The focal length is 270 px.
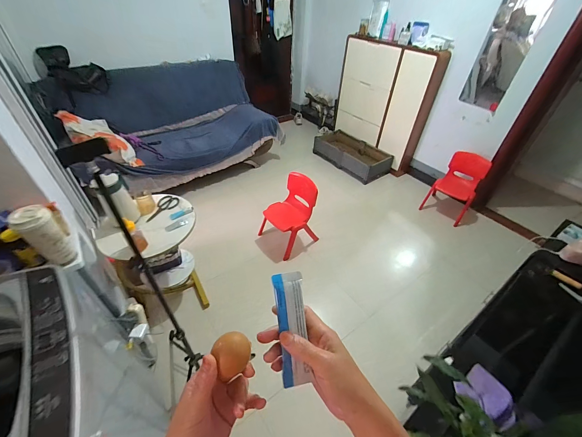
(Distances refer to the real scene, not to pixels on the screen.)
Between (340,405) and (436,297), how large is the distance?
180.1 cm

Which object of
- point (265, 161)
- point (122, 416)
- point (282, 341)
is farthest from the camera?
point (265, 161)

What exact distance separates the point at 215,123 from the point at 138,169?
768 millimetres

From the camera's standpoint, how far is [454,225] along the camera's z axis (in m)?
2.33

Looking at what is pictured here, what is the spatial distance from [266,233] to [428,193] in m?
1.65

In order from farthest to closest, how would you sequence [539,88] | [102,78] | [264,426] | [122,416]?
[102,78], [539,88], [264,426], [122,416]

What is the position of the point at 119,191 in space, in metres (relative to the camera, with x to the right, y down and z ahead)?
(-0.746, -0.115, 1.159)

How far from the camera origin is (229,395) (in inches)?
12.53

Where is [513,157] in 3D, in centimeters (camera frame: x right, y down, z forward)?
(183.8, -50.4, 220.4)

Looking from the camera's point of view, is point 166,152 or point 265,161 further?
point 265,161

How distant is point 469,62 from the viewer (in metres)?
2.13

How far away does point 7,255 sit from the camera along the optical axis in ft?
2.44

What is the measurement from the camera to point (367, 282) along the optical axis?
188.1cm

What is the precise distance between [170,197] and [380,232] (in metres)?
1.54

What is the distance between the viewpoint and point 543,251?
4.795 feet

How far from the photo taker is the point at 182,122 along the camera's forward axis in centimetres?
256.5

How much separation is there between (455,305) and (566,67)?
1.73 meters

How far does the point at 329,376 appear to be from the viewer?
0.943 ft

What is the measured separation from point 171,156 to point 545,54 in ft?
9.43

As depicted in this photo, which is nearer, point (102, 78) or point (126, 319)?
point (126, 319)

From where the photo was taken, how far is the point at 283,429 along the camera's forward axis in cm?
114.2

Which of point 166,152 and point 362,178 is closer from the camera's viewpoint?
point 166,152

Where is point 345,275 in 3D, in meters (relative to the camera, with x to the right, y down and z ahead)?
(0.389, 0.405, 1.898)
